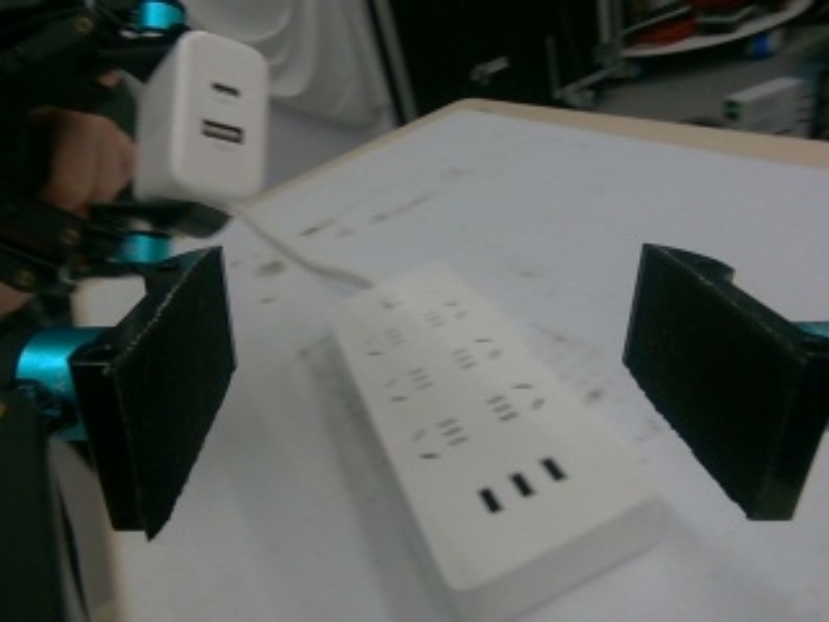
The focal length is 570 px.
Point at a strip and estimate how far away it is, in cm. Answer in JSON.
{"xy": [485, 423], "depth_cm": 25.1}
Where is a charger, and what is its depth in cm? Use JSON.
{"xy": [205, 123], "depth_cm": 15.9}
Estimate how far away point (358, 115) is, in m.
1.98
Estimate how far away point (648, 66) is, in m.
2.72
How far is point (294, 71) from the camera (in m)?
1.86
